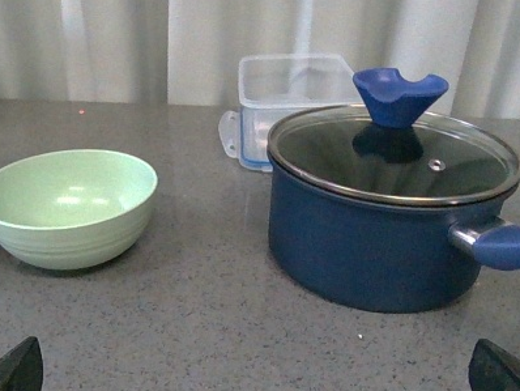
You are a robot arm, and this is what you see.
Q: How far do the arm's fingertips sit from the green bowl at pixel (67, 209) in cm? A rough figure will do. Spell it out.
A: thirty-seven centimetres
